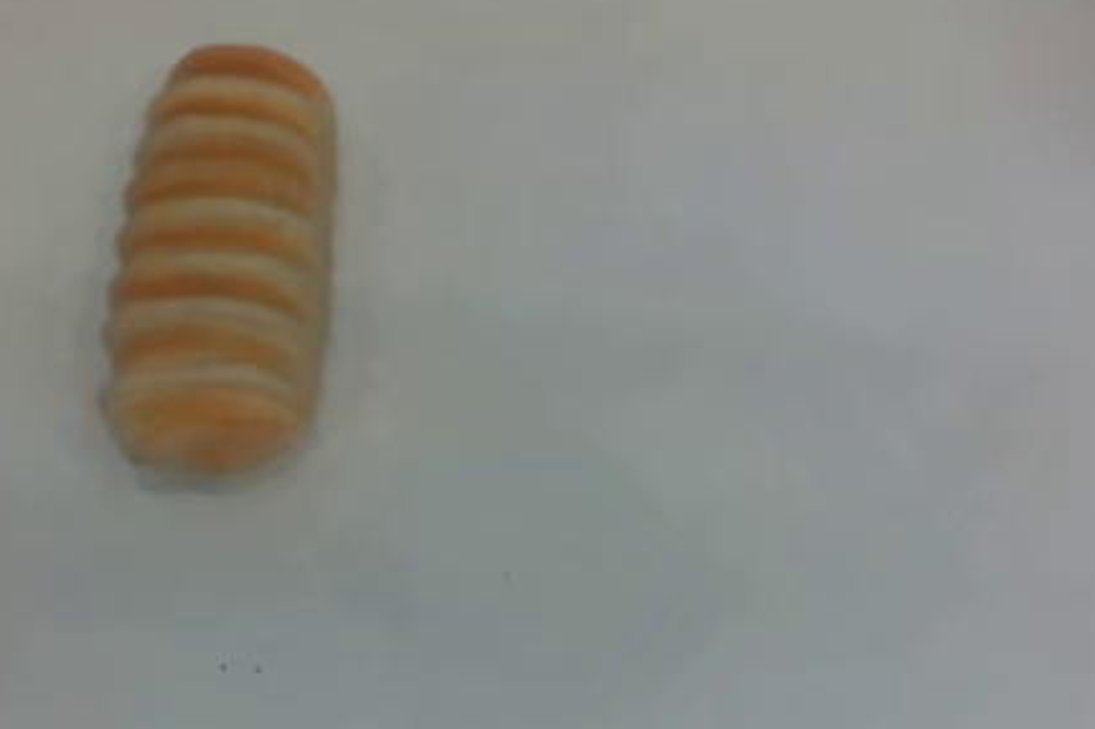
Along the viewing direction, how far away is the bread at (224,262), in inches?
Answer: ~17.8 in
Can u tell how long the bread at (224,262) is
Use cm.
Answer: ~14.0 cm
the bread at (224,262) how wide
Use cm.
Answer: ~6.4 cm
